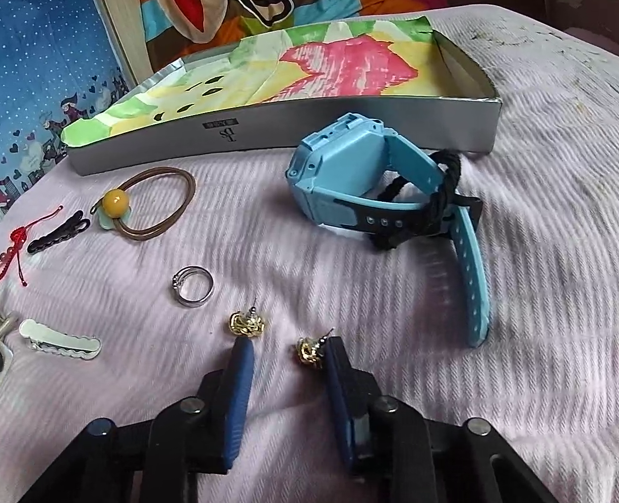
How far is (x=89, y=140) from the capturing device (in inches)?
9.15

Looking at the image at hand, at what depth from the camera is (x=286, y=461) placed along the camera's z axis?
0.07 meters

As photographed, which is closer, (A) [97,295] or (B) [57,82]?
(A) [97,295]

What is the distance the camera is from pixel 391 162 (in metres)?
0.14

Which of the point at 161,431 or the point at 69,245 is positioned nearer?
the point at 161,431

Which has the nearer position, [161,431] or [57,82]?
[161,431]

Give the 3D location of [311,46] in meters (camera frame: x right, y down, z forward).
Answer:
(0.006, -0.241, 0.308)

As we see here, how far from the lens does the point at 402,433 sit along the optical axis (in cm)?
6.4

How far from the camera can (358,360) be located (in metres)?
0.11

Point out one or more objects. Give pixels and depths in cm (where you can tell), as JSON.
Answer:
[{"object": "grey gift box", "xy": [283, 129], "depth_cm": 16.7}, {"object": "light blue smartwatch", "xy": [368, 184], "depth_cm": 14.7}, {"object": "black wavy hair clip", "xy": [58, 231], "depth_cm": 16.9}, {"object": "silver ring", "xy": [193, 293]}, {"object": "silver scalloped hair clip", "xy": [60, 340], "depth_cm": 11.1}, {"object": "yellow bead", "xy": [115, 204], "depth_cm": 15.9}]

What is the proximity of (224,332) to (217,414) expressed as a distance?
53 millimetres

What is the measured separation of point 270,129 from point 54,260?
0.544 feet

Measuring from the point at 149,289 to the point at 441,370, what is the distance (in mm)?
133

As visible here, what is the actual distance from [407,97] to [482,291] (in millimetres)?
103

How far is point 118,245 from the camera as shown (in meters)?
0.16

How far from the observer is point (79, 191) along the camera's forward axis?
206 millimetres

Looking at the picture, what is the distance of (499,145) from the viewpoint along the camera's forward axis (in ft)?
0.49

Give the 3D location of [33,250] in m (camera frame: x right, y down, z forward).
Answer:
(-0.200, -0.004, 0.159)
